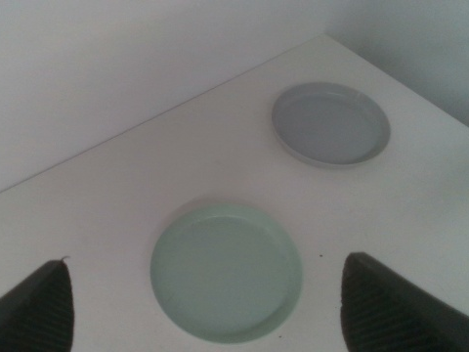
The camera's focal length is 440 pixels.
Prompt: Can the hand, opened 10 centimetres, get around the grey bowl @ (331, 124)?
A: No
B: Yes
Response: A

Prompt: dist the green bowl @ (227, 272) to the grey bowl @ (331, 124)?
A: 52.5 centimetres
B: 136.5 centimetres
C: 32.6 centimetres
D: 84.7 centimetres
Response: C

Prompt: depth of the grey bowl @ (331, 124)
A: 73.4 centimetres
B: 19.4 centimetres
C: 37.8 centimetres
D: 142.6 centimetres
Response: A

